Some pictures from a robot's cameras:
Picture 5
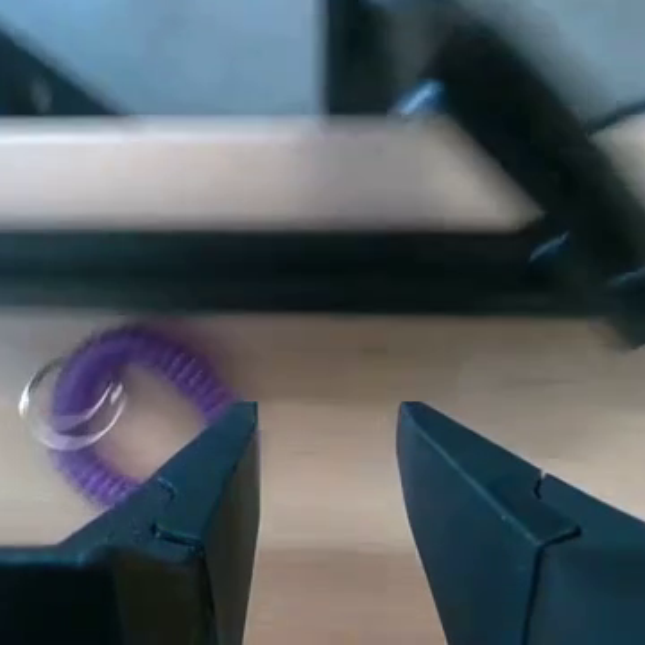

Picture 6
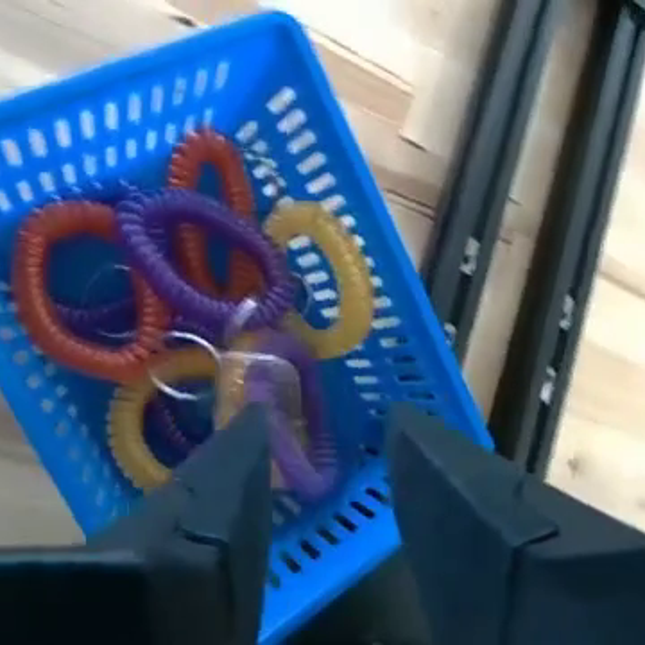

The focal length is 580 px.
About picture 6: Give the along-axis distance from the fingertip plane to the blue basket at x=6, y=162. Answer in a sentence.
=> Moving straight along its axis, the tool tip reaches the level of the blue basket at x=6, y=162 after 5.6 cm.
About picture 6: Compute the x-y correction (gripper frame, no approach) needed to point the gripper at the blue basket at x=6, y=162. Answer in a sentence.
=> The gripper is lined up with the blue basket at x=6, y=162 once it moves 8.1 cm left and 4.2 cm up.
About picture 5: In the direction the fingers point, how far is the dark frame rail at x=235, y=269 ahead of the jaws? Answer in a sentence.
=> Projected onto the approach axis, the distance from the fingertips to the dark frame rail at x=235, y=269 comes to 3.5 cm.
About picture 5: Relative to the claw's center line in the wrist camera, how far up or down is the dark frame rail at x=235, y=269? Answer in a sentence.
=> To bring the jaws onto the dark frame rail at x=235, y=269 vertically in the wrist view, the gripper should travel 2.0 cm up.
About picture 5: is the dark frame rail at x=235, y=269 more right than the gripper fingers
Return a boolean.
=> False
